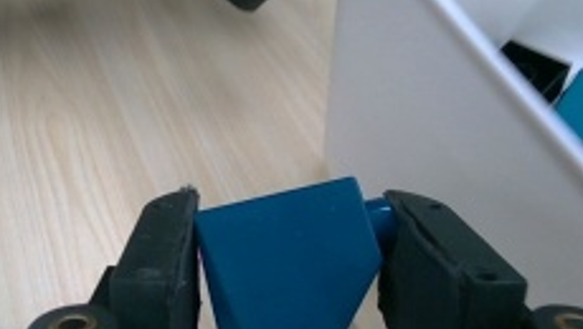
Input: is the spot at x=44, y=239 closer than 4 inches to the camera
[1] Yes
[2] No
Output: [2]
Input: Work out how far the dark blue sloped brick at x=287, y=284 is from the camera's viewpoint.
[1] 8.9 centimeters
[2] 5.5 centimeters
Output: [1]
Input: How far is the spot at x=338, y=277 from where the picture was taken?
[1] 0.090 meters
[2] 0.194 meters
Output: [1]
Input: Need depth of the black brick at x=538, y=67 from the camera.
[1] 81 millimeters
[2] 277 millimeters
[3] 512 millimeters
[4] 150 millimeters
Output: [2]
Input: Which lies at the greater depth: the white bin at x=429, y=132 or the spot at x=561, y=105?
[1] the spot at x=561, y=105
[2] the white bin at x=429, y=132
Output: [1]
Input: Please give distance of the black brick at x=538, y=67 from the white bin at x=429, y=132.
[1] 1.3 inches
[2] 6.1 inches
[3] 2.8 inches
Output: [2]
